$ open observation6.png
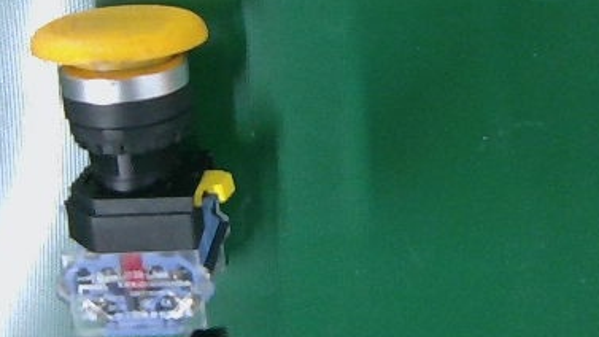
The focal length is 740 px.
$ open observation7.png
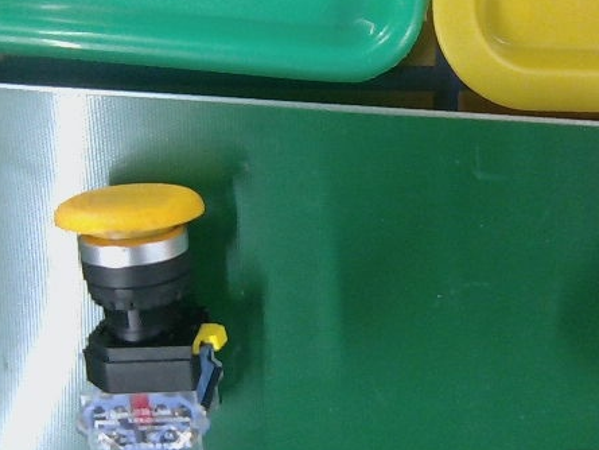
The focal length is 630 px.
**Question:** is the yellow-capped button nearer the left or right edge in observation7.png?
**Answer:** left

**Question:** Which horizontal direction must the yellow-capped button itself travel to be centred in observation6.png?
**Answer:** right

